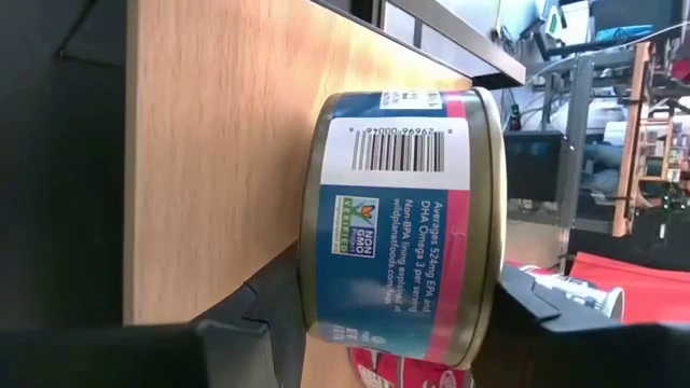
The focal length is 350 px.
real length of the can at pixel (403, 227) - 6.8cm.
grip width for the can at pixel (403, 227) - 4.5cm.
